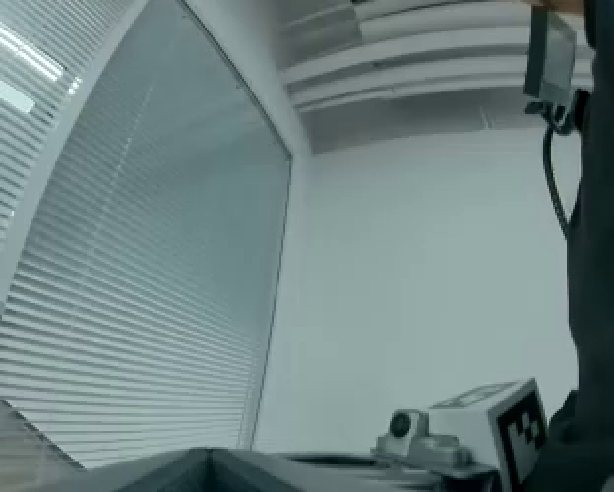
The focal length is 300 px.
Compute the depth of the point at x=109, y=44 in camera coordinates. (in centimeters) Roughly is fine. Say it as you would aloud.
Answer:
fifty-four centimetres
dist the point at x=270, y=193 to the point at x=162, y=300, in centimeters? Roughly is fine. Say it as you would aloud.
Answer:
seventy-one centimetres
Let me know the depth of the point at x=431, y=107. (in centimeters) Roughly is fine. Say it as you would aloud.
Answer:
one hundred seventy-five centimetres
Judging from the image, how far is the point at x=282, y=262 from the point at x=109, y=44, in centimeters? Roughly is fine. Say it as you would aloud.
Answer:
ninety-three centimetres
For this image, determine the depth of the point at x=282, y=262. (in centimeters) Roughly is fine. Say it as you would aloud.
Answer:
one hundred twenty-two centimetres
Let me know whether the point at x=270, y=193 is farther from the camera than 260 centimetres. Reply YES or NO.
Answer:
NO
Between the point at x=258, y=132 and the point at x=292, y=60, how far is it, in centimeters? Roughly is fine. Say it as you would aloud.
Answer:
seventy-nine centimetres
